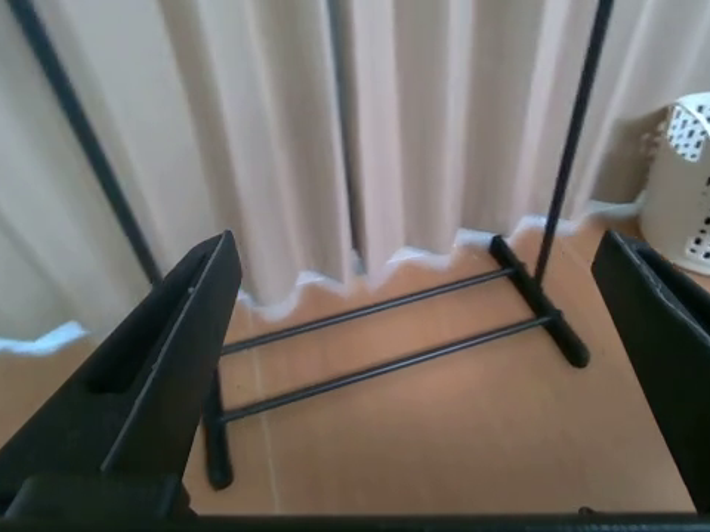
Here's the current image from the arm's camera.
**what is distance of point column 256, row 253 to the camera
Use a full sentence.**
The depth at point column 256, row 253 is 107.1 cm.

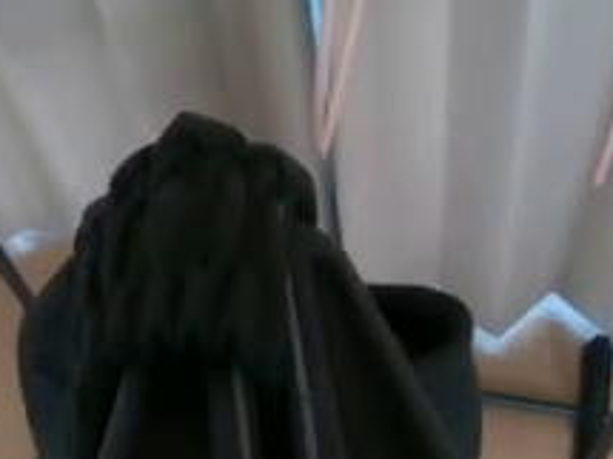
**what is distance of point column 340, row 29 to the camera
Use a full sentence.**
The depth at point column 340, row 29 is 91.4 cm.

